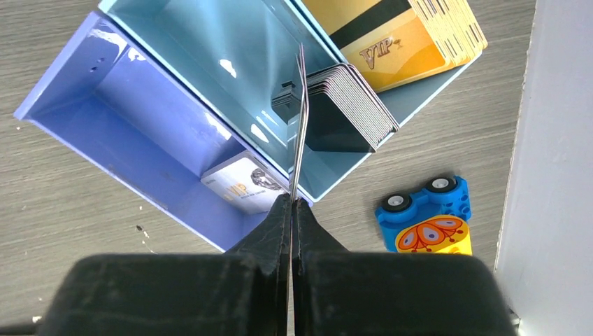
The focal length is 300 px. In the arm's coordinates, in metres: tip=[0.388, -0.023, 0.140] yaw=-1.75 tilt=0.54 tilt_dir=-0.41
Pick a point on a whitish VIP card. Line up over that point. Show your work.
Whitish VIP card: at (240, 180)
Going straight down, the gripper lands at: (281, 164)
Offset right in the picture ≈ -0.030 m
Offset up in the picture ≈ -0.021 m
Picture right, in the arm's axes = (cos(yaw), sin(yaw)) = (cos(-1.75), sin(-1.75)) = (-0.178, -0.984)
Picture up, in the arm's axes = (-sin(yaw), cos(yaw)) = (0.984, -0.178)
Move = offset right * picture right + offset up * picture up = -0.030 * (-0.178, -0.984) + (-0.021) * (0.984, -0.178) = (-0.015, 0.033) m
New position = tip + move = (0.388, -0.023) + (-0.015, 0.033) = (0.373, 0.010) m
Length of the move = sqrt((-0.015)^2 + 0.033^2) = 0.036 m
Lined up to begin with (within 0.02 m)? 0.036 >= 0.02, so no
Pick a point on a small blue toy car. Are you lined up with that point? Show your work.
Small blue toy car: at (404, 210)
Going straight down, the gripper lands at: (281, 164)
Offset right in the picture ≈ 0.120 m
Offset up in the picture ≈ -0.068 m
Picture right, in the arm's axes = (cos(yaw), sin(yaw)) = (cos(-1.75), sin(-1.75)) = (-0.178, -0.984)
Picture up, in the arm's axes = (-sin(yaw), cos(yaw)) = (0.984, -0.178)
Move = offset right * picture right + offset up * picture up = 0.120 * (-0.178, -0.984) + (-0.068) * (0.984, -0.178) = (-0.088, -0.106) m
New position = tip + move = (0.388, -0.023) + (-0.088, -0.106) = (0.300, -0.129) m
Length of the move = sqrt((-0.088)^2 + (-0.106)^2) = 0.138 m
Lined up (within 0.02 m)? 0.138 >= 0.02, so no
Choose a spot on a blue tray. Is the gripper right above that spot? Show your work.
Blue tray: at (105, 101)
Going straight down, the gripper lands at: (281, 164)
Offset right in the picture ≈ -0.131 m
Offset up in the picture ≈ 0.034 m
Picture right, in the arm's axes = (cos(yaw), sin(yaw)) = (cos(-1.75), sin(-1.75)) = (-0.178, -0.984)
Picture up, in the arm's axes = (-sin(yaw), cos(yaw)) = (0.984, -0.178)
Move = offset right * picture right + offset up * picture up = -0.131 * (-0.178, -0.984) + 0.034 * (0.984, -0.178) = (0.057, 0.123) m
New position = tip + move = (0.388, -0.023) + (0.057, 0.123) = (0.445, 0.100) m
Length of the move = sqrt(0.057^2 + 0.123^2) = 0.136 m
Lined up (within 0.02 m)? 0.136 >= 0.02, so no
